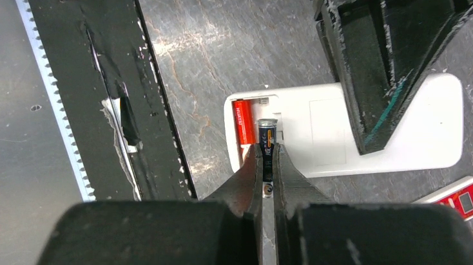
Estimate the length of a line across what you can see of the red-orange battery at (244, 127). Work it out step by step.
Actual size ~ 2.5 cm
Opposite edges: (241, 100), (247, 144)
Size in the image = sqrt((247 - 241)**2 + (144 - 100)**2) = 44 px
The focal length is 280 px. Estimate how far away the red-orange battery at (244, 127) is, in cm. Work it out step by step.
Depth = focal length * actual size / size in the image = 280 * 2.5 / 44 = 15.9 cm
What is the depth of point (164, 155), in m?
0.351
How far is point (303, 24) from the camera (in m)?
0.359
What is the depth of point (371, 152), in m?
0.152
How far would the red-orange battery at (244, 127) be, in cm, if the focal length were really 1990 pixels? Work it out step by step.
Depth = focal length * actual size / size in the image = 1990 * 2.5 / 44 = 113.1 cm
